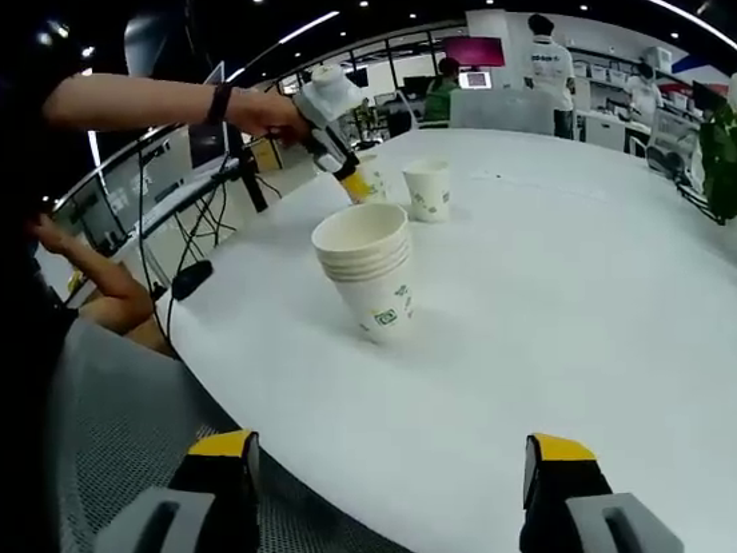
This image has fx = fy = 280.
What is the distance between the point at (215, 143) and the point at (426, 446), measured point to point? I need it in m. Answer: 0.672 metres.
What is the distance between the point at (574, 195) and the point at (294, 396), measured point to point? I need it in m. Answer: 0.559 metres.
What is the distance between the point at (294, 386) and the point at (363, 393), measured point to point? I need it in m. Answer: 0.070 metres.
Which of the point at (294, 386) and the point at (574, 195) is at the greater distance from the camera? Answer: The point at (574, 195).
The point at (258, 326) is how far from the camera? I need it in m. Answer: 0.325 metres.
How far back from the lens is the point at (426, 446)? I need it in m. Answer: 0.173 metres.
